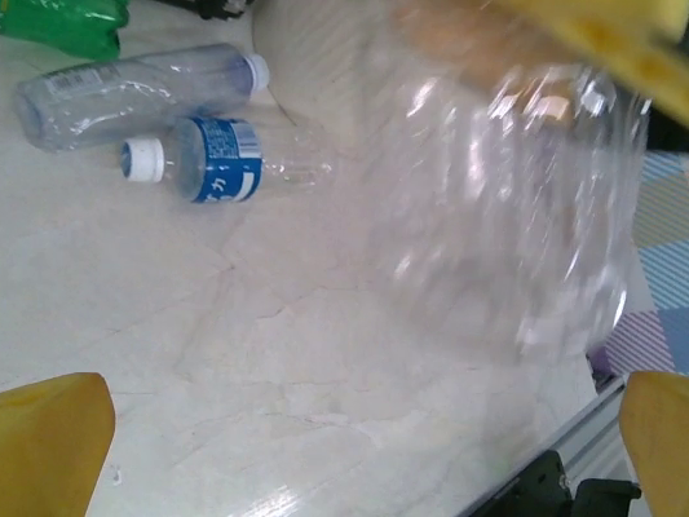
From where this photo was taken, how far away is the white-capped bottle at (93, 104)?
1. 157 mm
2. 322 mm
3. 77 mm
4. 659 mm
2.
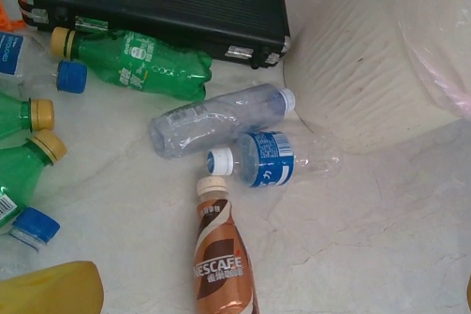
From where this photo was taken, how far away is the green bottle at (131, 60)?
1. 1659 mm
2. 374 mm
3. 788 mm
2.
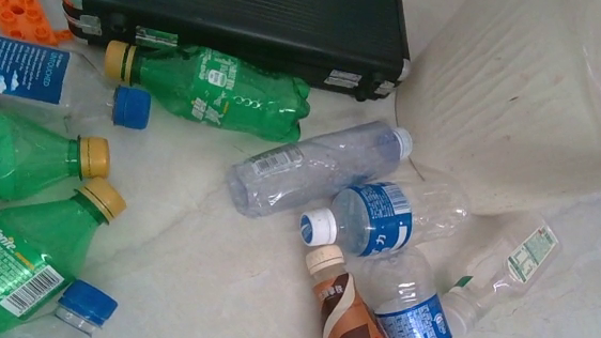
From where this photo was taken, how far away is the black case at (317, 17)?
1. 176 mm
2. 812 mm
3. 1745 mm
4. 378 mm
4.
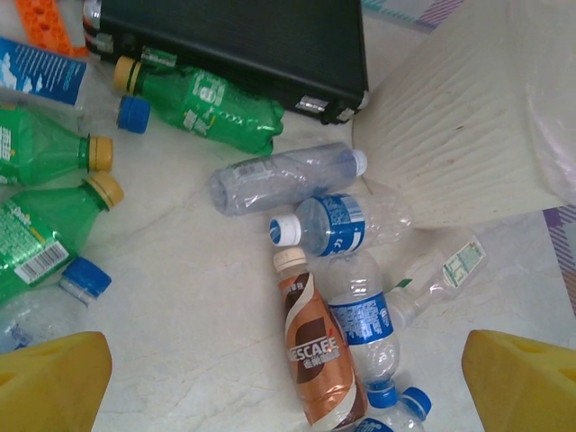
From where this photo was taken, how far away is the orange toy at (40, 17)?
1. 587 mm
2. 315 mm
2.
